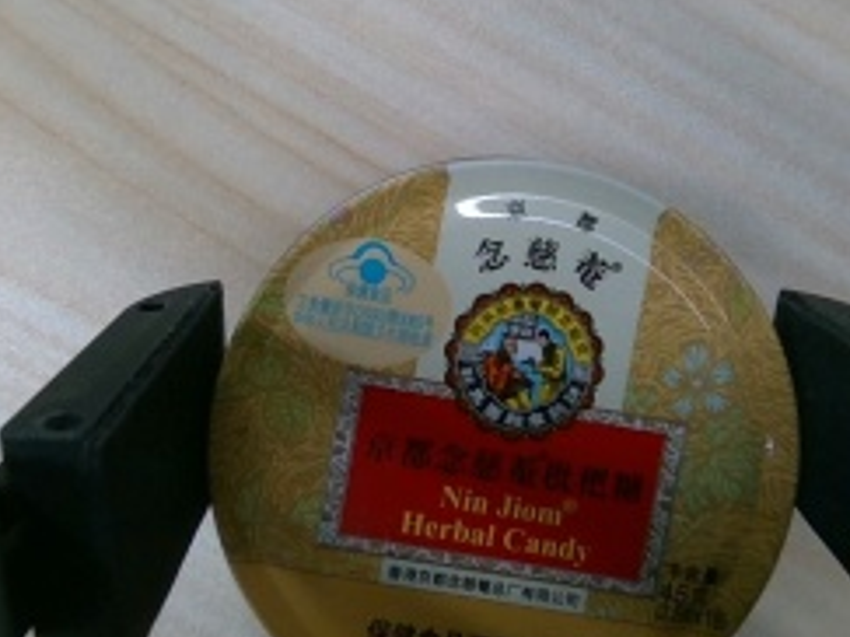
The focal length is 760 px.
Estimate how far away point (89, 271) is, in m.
0.121
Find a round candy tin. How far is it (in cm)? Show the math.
Pixel: (505, 456)
Edges: (215, 425), (795, 425)
Size in the image = 795 − 215 = 580 px
Physical size ≈ 6.1 cm
Depth = focal length × physical size / size in the image = 760 × 6.1 / 580 = 8.0 cm
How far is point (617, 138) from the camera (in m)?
0.119
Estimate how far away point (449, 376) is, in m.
0.079
